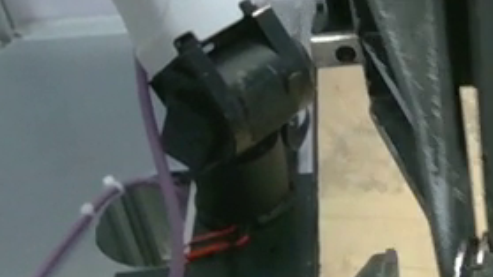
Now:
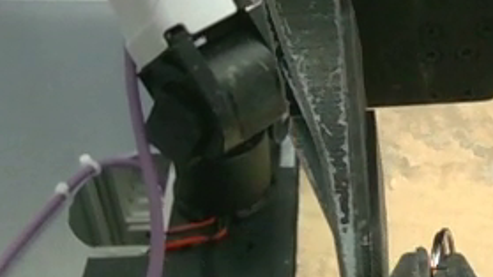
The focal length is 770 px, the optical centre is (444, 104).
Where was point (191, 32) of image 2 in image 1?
[200, 39]
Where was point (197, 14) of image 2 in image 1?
[205, 22]
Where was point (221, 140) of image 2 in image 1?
[233, 144]
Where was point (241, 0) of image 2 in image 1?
[247, 6]
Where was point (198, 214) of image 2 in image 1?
[219, 222]
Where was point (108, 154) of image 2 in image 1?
[131, 175]
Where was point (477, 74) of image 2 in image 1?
moved
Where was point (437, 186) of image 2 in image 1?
hidden
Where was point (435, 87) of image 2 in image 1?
moved
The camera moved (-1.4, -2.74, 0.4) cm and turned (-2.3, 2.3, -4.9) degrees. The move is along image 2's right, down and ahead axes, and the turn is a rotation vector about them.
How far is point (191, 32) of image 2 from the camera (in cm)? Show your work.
Match in image 1: (200, 39)
Lens distortion: small
Corrected for the turn = (200, 39) rotated by (2.3, -2.3, 4.9) degrees = (172, -16)
Parallax in y = -16 - 32 = -48 px
Pixels from centre = -16 - 104 = -120 px
Depth = (focal length * move down - pixels from centre * move ahead) / parallax = (770 * (-2.74) - (-120) * 0.4) / (-48) = (-2109.8 - (-48)) / (-48) = -2061.8 / (-48) = 43.0 cm
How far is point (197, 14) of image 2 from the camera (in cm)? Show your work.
Match in image 1: (205, 22)
Lens distortion: small
Corrected for the turn = (205, 22) rotated by (2.3, -2.3, 4.9) degrees = (179, -33)
Parallax in y = -33 - 14 = -47 px
Pixels from centre = -33 - 104 = -137 px
Depth = (focal length * move down - pixels from centre * move ahead) / parallax = (770 * (-2.74) - (-137) * 0.4) / (-47) = (-2109.8 - (-54.8)) / (-47) = -2055 / (-47) = 43.7 cm
